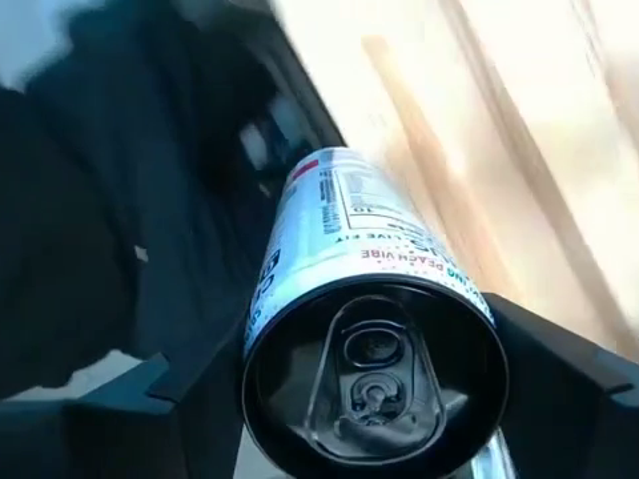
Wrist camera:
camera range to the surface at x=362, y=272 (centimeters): 8.0
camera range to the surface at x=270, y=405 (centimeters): 8.6
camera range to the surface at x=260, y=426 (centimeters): 8.4
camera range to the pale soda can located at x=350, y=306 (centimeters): 8.1
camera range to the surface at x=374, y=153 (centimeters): 27.1
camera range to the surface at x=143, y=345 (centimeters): 51.0
